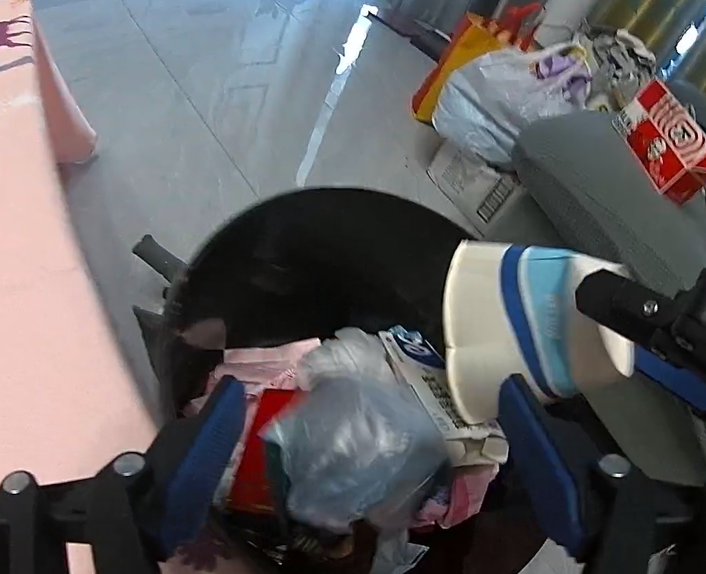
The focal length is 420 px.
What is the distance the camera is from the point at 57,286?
0.156 m

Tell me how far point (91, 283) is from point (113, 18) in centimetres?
136.5

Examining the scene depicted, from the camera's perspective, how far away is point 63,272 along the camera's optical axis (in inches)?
6.33

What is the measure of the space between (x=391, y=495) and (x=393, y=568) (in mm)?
41

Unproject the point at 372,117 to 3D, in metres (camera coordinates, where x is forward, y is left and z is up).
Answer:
(1.106, -0.051, 0.471)

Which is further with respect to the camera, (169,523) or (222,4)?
(222,4)

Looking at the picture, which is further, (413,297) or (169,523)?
(413,297)

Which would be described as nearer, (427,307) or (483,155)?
(427,307)

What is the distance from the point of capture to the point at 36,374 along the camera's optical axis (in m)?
0.133

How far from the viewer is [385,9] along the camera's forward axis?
173.2cm

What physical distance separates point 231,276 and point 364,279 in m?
0.107

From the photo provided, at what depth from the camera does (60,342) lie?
0.476 ft

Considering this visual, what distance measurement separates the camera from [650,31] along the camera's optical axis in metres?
1.109

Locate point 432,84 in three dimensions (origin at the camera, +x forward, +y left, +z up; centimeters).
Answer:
(109.8, -22.5, 58.1)

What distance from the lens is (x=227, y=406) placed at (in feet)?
0.330

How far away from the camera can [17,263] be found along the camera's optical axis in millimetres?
152

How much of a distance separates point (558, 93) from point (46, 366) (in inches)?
36.60

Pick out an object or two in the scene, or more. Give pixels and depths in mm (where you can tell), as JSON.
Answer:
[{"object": "crumpled clear plastic bag", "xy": [357, 452]}, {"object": "black bin", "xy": [316, 237], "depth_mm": 249}]
